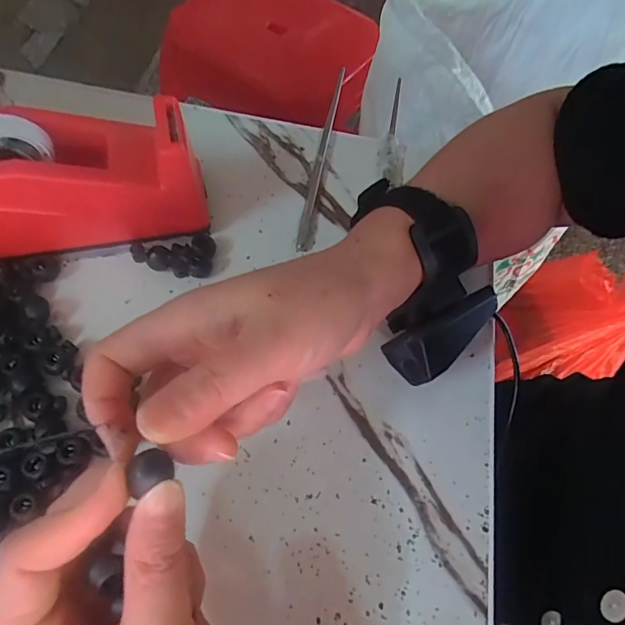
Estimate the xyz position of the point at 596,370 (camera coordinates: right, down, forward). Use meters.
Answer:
(0.535, 0.110, 0.889)

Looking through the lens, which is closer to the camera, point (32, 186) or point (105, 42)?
point (32, 186)

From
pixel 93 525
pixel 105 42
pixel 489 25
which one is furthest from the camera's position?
pixel 105 42

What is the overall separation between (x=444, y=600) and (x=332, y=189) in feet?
0.849

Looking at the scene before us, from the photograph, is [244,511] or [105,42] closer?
[244,511]

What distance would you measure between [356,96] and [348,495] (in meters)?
0.758

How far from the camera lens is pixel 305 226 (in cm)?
31.5

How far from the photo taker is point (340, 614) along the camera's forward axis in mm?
222

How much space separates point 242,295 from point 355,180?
191 millimetres

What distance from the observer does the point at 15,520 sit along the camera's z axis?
0.220 m

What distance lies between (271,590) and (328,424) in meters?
0.084

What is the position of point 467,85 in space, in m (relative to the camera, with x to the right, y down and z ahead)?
(0.147, -0.214, 0.446)

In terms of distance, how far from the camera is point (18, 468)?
23.0 cm

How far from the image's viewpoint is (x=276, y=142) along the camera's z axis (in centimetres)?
35.0

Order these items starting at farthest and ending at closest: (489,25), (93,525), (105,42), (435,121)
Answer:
(105,42) → (489,25) → (435,121) → (93,525)

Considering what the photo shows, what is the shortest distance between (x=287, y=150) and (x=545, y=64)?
1.711 ft

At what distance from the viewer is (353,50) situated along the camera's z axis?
750 mm

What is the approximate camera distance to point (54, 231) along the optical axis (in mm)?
274

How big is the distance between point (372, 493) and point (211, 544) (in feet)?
0.277

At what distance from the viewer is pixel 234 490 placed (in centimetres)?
24.3

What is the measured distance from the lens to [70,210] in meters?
0.263

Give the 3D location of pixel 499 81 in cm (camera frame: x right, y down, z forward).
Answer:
(29.1, -35.8, 73.3)

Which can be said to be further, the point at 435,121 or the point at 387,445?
the point at 435,121
